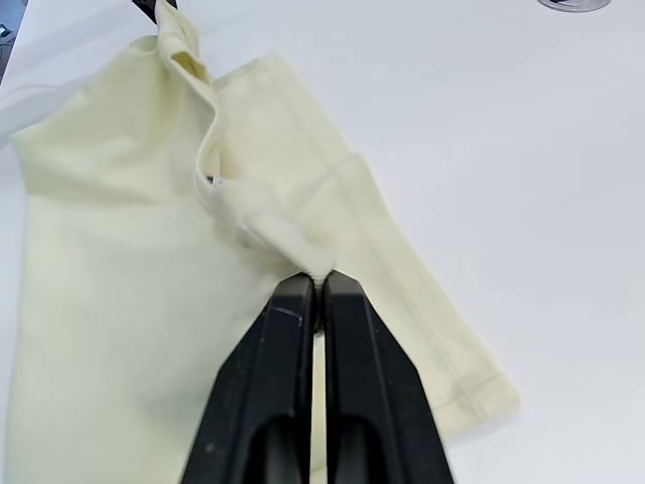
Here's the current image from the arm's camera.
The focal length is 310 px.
Distance between the surface at x=23, y=402 and the surface at x=167, y=183 please
The distance is about 15.8 cm.
Could you check which is nearer to the camera, the surface at x=403, y=219 or the surface at x=215, y=37?
It looks like the surface at x=403, y=219 is nearer.
Depth-wise, which is further back, the surface at x=11, y=77 or the surface at x=23, y=402?
I'd go with the surface at x=11, y=77.
What's the depth of the surface at x=167, y=183 in this frame?
It's roughly 22.4 cm from the lens.
At what distance from the camera does the surface at x=32, y=281 appear?
Somewhere near 20.6 cm.
How much distance separates the camera from the surface at x=91, y=225?
Maybe 22.1 cm.
